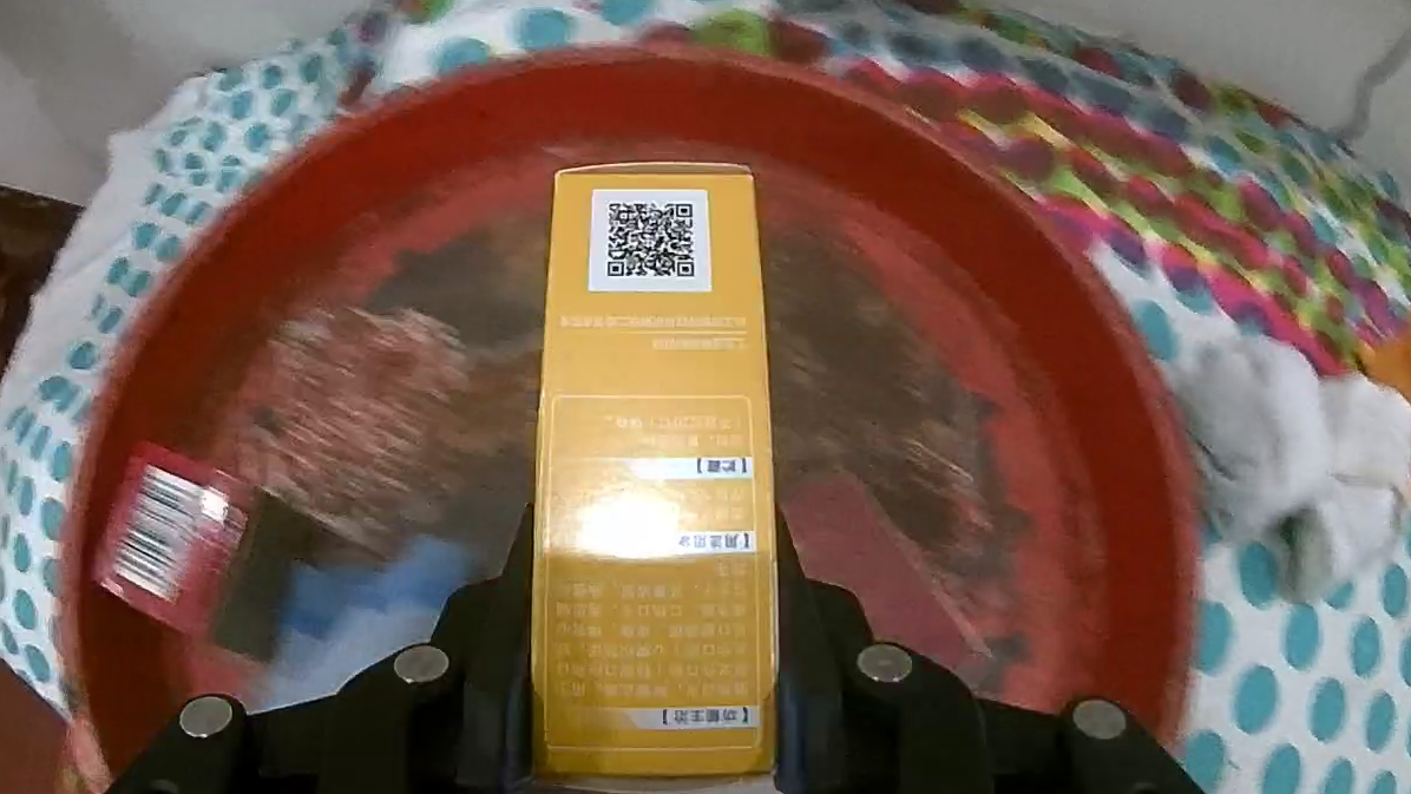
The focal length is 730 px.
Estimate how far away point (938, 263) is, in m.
0.237
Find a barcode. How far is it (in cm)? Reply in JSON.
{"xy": [169, 522], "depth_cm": 15.3}
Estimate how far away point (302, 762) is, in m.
0.064
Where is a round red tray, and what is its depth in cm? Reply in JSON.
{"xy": [1107, 367], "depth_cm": 18.6}
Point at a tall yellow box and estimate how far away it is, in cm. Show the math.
Position in the image: (653, 413)
Edges: (533, 473), (773, 473)
Apparent size = 773 - 533 = 240 px
True size ≈ 3.1 cm
Distance = focal length · true size / apparent size = 730 · 3.1 / 240 = 9.4 cm
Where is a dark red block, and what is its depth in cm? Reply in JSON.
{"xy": [880, 556], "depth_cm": 16.4}
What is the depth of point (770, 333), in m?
0.228
